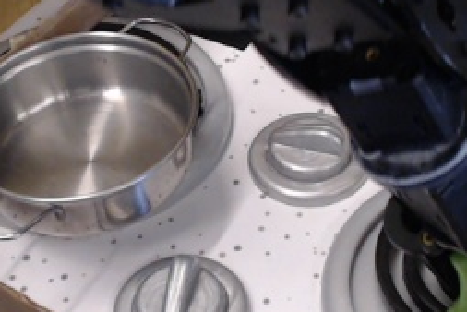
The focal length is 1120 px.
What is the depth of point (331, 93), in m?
0.299
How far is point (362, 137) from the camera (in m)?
0.314
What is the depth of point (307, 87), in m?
0.307
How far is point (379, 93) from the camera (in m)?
0.294
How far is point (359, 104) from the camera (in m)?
0.301
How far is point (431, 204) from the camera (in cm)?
33.5
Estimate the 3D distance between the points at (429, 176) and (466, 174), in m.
0.019
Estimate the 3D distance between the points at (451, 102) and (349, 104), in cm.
2.8
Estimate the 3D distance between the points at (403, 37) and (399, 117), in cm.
2.2
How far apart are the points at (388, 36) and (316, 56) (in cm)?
2.4
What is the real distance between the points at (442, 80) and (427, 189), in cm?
3.6
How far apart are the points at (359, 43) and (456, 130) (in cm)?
3.7
